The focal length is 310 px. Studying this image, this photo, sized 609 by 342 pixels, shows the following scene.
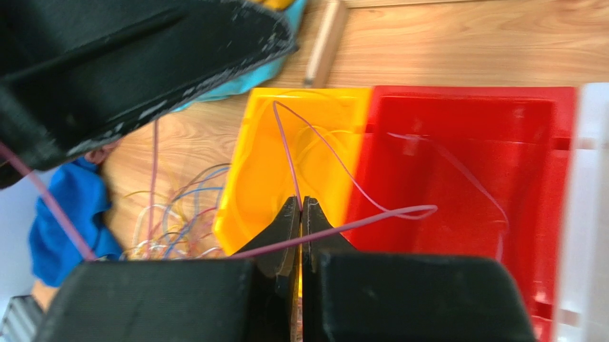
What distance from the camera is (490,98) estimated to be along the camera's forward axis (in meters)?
0.190

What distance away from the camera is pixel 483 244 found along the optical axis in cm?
23.8

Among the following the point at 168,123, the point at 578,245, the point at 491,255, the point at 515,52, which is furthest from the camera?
the point at 168,123

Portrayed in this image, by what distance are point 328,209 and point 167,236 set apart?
10.02 inches

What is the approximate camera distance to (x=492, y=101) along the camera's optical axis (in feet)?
0.628

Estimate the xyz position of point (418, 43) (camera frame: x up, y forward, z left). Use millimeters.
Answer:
(127, 305, -118)

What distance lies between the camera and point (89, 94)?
0.091 meters

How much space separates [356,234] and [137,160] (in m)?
0.437

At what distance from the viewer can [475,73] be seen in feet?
0.892

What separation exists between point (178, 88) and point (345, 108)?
183 millimetres

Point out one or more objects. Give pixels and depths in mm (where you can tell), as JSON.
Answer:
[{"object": "yellow bin", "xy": [257, 164], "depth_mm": 302}, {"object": "red bin", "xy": [465, 157], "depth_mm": 259}, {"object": "purple cable", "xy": [286, 149]}]

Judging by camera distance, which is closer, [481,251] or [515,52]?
[481,251]

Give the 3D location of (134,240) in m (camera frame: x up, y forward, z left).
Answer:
(-0.108, 0.470, 0.256)

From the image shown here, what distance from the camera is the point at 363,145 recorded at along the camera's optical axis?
22.5 cm

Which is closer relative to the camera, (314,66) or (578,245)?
(578,245)

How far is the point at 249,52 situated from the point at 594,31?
28.5cm

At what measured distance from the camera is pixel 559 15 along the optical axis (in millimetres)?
248

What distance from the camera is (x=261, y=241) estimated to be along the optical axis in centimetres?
9.1
